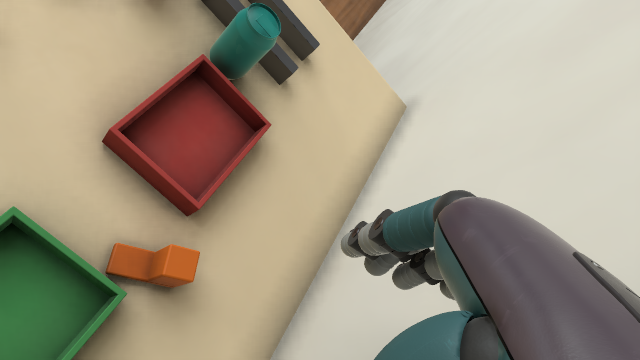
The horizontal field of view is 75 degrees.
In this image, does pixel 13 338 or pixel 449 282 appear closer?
pixel 449 282

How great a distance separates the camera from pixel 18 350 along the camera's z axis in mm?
290

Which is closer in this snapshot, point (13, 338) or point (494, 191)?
point (13, 338)

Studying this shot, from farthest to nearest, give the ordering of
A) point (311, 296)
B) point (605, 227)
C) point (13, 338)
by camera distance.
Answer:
point (311, 296) → point (13, 338) → point (605, 227)

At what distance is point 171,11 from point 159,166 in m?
0.18

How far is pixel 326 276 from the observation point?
1.471ft

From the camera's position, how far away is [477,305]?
0.10 metres

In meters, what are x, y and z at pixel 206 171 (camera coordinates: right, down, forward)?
(-0.113, -0.008, 0.418)

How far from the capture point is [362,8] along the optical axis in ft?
6.76

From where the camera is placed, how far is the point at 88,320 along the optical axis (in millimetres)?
320

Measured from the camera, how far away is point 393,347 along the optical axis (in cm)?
10.1

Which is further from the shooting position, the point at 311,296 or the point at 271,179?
the point at 271,179

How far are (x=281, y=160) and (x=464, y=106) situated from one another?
23.5cm

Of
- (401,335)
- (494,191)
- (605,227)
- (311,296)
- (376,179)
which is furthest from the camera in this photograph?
(376,179)

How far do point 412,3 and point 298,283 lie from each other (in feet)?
4.24

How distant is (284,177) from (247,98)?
10.0 cm

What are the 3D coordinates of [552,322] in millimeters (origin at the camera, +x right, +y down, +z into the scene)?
(44, 27, 79)

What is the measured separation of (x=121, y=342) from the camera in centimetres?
33.4

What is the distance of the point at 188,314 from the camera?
0.37 meters

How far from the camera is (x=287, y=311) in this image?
0.43 m

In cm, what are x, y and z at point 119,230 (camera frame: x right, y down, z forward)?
(-17.1, 4.3, 35.7)

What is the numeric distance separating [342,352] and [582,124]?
0.862 feet

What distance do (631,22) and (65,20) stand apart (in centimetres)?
52.0
